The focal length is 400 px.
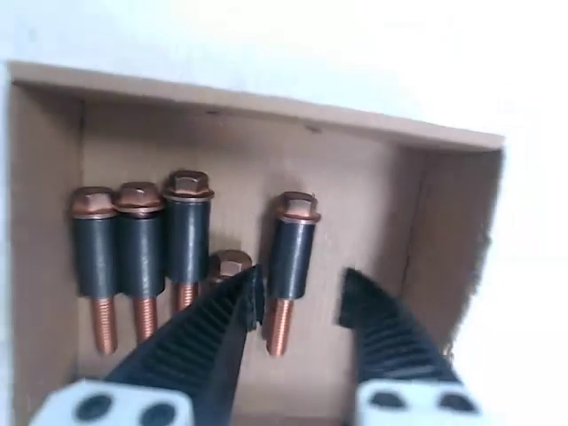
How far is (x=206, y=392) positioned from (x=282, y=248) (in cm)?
8.9

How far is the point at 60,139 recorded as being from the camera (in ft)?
0.482

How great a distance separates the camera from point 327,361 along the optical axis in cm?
19.5

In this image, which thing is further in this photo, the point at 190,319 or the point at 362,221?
the point at 362,221

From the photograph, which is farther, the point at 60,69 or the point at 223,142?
the point at 223,142

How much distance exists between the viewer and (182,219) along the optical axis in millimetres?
157

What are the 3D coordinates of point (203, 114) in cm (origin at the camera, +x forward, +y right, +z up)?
(16.4, -3.6, 4.0)

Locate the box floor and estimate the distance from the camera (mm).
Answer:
(356, 214), 177 mm

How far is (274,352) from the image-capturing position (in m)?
0.185

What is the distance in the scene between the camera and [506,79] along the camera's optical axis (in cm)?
16.7

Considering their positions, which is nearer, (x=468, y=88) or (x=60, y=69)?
(x=60, y=69)

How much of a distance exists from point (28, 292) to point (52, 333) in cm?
2.8

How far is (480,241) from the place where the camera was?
0.141m

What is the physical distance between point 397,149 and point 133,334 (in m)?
0.145

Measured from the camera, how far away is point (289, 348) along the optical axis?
0.632 ft

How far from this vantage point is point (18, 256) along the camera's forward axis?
132 millimetres

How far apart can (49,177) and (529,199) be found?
19.8 centimetres

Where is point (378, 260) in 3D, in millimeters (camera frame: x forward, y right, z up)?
(184, 40, -22)
